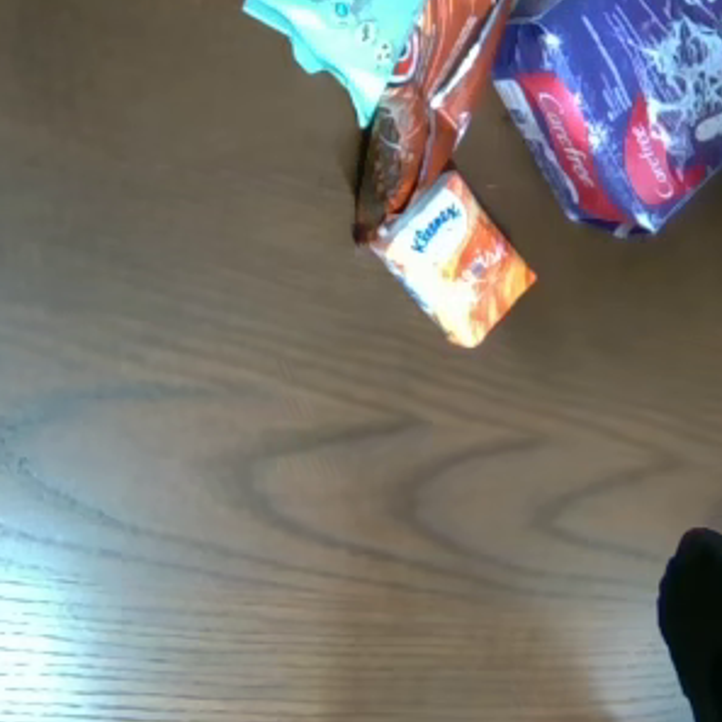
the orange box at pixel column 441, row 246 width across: 2.0 inches
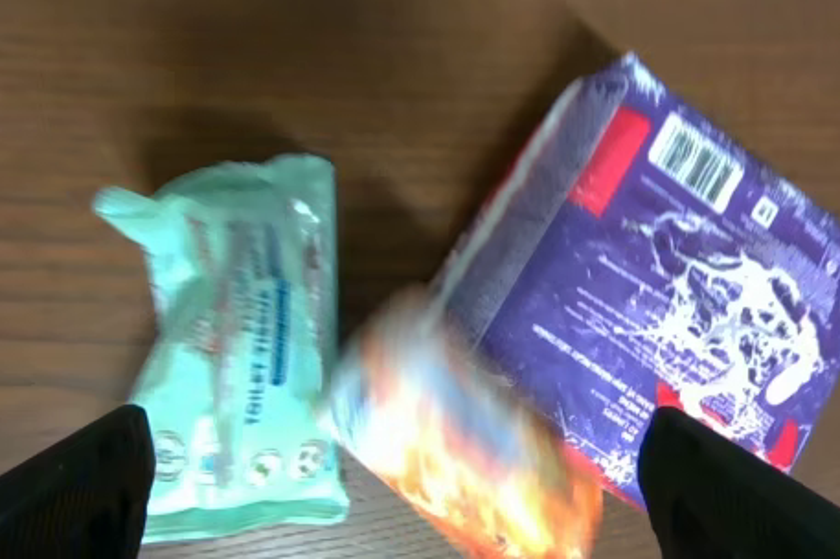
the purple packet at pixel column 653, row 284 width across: 5.2 inches
